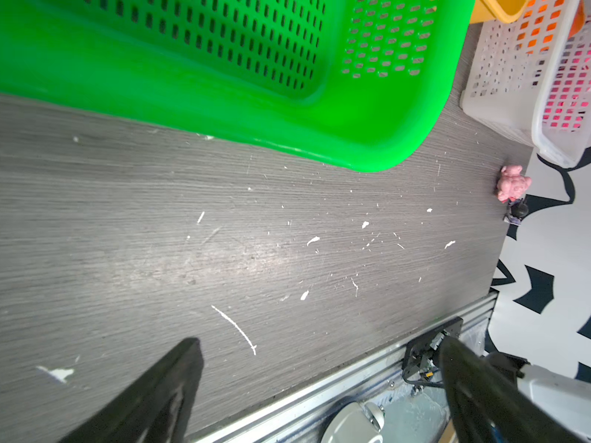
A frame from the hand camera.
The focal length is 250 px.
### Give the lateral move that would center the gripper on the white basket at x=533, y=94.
227 millimetres to the right

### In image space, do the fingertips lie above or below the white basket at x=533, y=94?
Below

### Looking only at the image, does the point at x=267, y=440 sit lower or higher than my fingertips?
Lower

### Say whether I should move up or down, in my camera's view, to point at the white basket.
Up

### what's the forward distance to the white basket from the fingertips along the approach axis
218 millimetres

